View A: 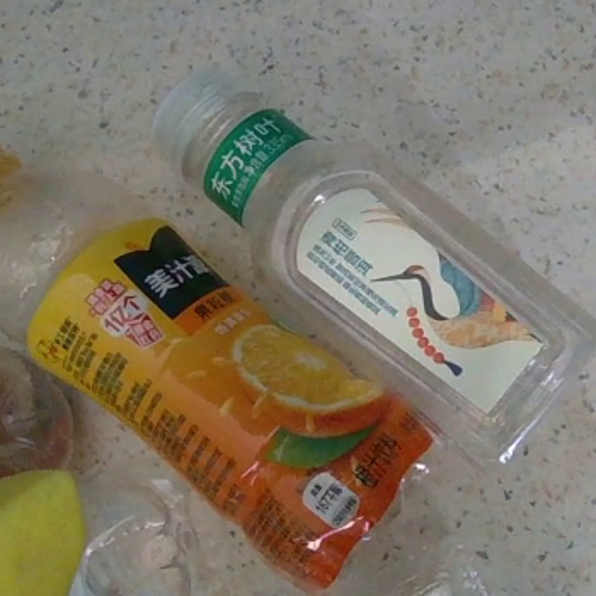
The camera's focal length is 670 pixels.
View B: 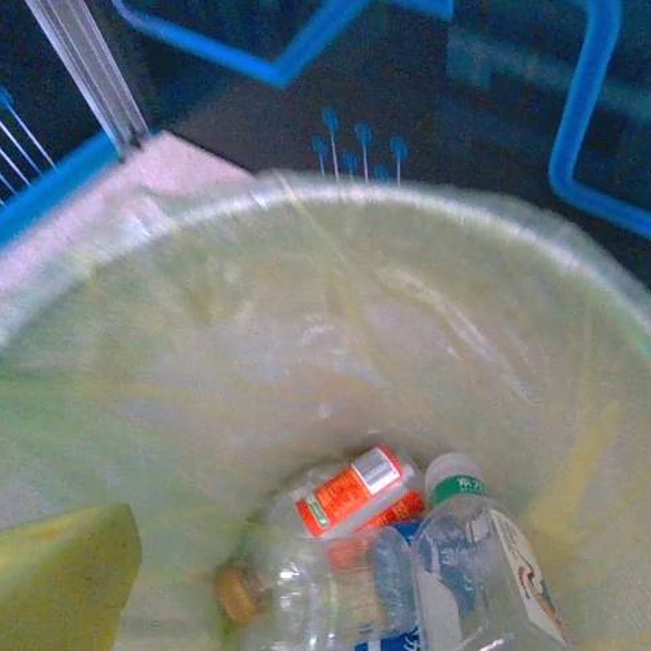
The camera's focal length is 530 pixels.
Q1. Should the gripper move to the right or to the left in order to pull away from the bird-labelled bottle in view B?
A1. left

